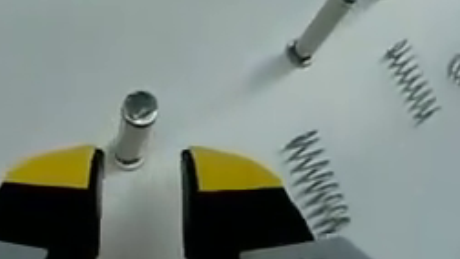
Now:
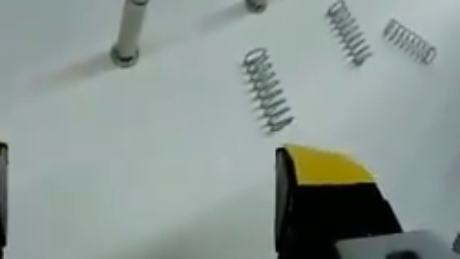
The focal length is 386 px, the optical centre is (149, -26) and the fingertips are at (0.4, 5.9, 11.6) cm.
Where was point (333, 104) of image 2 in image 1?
[394, 178]
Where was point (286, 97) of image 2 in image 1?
[340, 191]
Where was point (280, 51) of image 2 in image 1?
[332, 116]
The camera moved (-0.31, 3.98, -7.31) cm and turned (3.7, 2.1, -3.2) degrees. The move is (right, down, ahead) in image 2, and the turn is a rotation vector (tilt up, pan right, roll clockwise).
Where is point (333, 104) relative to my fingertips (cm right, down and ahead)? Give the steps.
In image 1: (394, 178)
Lens distortion: too large to triangulate
Estimated depth ≈ 22.4 cm
Right of the camera ≈ 12.1 cm
Down from the camera ≈ 8.6 cm
From the fingertips = (right, down, depth) − fingertips = (12.1, 8.6, 22.4) − (0.4, 5.9, 11.6) = (11.7, 2.7, 10.8) cm
Between the fingers? no
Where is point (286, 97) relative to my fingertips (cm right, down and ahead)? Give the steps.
In image 1: (340, 191)
Lens distortion: too large to triangulate
Estimated depth ≈ 22.5 cm
Right of the camera ≈ 8.7 cm
Down from the camera ≈ 7.8 cm
From the fingertips = (right, down, depth) − fingertips = (8.7, 7.8, 22.5) − (0.4, 5.9, 11.6) = (8.3, 1.9, 10.9) cm
Between the fingers? no
